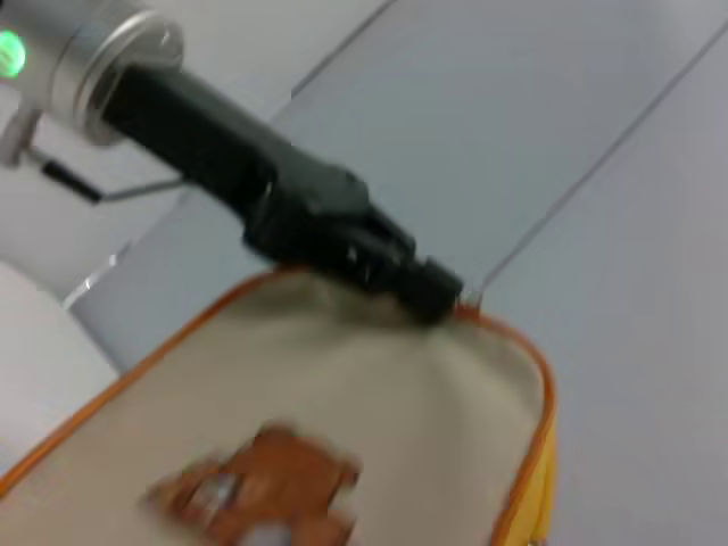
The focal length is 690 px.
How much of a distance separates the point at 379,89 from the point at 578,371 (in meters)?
0.412

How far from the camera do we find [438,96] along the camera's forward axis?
0.792 m

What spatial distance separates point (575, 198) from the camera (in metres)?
0.676

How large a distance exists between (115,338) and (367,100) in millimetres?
419

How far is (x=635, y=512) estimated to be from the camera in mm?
565

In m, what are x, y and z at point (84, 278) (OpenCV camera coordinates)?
(-0.364, 0.004, 0.881)

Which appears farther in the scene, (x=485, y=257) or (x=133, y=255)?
(x=133, y=255)

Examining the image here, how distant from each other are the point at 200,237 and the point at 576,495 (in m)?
0.541

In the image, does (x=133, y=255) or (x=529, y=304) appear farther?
(x=133, y=255)

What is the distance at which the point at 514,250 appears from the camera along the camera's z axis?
668 millimetres

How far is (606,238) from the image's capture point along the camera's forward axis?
65.6 centimetres

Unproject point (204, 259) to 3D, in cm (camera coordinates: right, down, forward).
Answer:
(-20.8, -1.8, 85.7)

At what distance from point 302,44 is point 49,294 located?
1.438ft

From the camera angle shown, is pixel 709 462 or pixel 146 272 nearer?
pixel 709 462

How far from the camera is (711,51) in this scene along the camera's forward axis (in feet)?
2.339

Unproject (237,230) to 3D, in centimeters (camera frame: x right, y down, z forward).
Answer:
(-16.9, -5.6, 86.4)

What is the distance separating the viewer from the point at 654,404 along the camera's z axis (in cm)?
59.3

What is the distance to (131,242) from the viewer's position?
2.937 ft

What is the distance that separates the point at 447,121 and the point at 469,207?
12.2 cm

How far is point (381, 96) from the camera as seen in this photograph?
0.821 meters

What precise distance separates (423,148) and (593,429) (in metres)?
0.347
